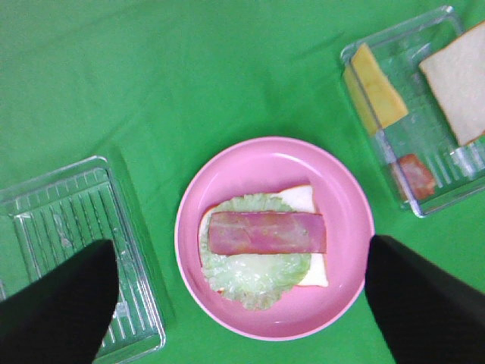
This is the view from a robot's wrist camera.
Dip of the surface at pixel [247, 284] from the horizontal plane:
5°
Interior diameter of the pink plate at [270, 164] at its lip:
0.201 m
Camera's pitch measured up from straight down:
6°
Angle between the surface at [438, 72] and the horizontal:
76°
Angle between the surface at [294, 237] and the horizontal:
7°
